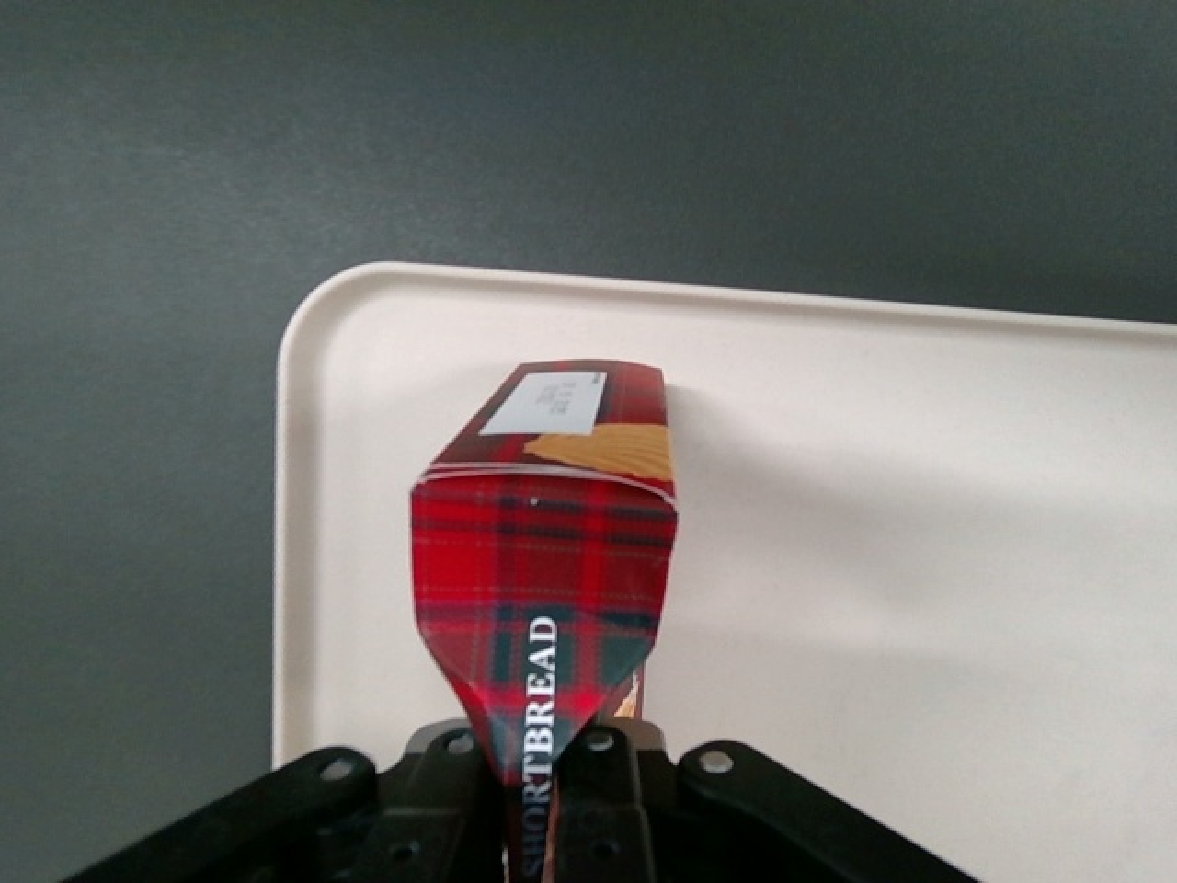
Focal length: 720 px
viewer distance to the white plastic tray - 23 centimeters
